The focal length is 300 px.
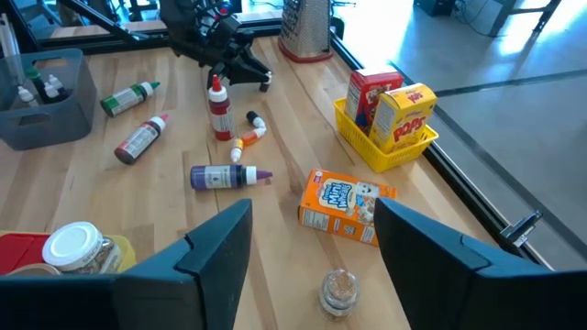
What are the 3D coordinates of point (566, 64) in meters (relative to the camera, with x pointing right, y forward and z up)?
(2.358, 2.529, 0.833)

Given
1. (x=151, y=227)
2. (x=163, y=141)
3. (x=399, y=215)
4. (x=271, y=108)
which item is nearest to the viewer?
(x=399, y=215)

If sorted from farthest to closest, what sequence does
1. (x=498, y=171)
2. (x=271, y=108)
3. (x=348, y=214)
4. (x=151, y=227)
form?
(x=498, y=171) > (x=271, y=108) > (x=151, y=227) > (x=348, y=214)

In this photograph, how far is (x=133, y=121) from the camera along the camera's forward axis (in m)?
0.564

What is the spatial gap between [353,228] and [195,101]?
418 mm

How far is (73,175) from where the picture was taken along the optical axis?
467 mm

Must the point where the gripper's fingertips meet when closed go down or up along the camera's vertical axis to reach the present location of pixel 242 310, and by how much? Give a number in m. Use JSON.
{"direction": "down", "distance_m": 0.152}

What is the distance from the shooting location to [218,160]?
1.643ft

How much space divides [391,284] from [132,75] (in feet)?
2.207

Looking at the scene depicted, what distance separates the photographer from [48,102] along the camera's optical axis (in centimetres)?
56.8

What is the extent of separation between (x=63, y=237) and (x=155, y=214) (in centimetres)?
15.0

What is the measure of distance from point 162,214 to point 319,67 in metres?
0.497

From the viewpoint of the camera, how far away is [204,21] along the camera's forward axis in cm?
54.7

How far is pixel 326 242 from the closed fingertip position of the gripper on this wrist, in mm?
309

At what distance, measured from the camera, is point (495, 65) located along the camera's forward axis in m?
2.486

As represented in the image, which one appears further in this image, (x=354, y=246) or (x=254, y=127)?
(x=254, y=127)

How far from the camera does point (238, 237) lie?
0.085 meters

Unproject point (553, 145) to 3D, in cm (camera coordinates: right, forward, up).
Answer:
(162.8, 183.0, 10.3)

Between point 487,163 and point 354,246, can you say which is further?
point 487,163

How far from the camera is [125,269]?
1.064ft

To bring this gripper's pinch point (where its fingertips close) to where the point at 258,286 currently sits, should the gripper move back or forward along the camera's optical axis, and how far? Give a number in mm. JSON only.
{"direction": "forward", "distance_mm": 250}

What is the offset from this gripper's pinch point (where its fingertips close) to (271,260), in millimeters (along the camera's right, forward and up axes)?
(-37, 273, -108)

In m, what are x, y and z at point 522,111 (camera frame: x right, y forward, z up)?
(1.620, 2.067, 0.354)

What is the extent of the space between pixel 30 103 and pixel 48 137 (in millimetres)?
119

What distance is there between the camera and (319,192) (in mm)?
407

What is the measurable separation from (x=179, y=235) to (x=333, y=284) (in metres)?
0.219

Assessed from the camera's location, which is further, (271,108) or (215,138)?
(271,108)
